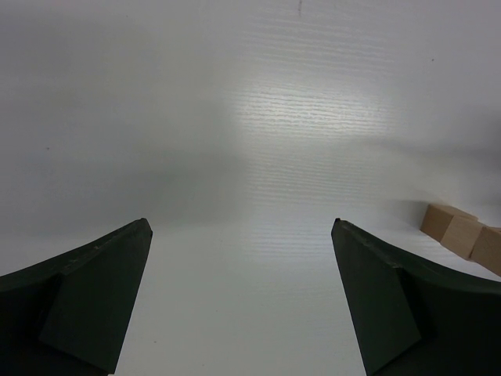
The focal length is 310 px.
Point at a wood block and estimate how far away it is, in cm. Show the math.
Position in the image: (462, 234)
Endpoints: (453, 253), (470, 218)
Size in the image = sqrt((470 - 453)^2 + (253 - 218)^2) = 39 px
True size ≈ 3.3 cm
Distance = focal length * true size / size in the image = 310 * 3.3 / 39 = 26.2 cm
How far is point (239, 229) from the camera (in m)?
0.27
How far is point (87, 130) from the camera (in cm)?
22.1
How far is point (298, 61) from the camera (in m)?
0.23
